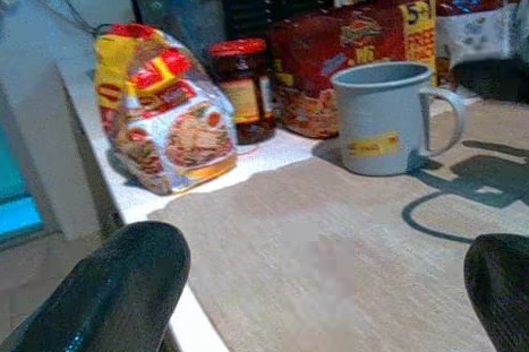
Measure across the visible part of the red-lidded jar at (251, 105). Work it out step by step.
Actual span ≈ 11.2 cm
Opposite edges: (235, 40), (261, 141)
Apparent span = sqrt((261 - 235)^2 + (141 - 40)^2) = 104 px
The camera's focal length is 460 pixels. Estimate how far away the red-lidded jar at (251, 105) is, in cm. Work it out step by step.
Distance = focal length * actual span / apparent span = 460 * 11.2 / 104 = 49.5 cm
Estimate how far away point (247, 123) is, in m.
0.505
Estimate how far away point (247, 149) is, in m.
0.503
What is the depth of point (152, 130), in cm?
39.7
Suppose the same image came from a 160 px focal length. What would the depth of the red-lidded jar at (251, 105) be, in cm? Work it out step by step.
Distance = focal length * actual span / apparent span = 160 * 11.2 / 104 = 17.2 cm
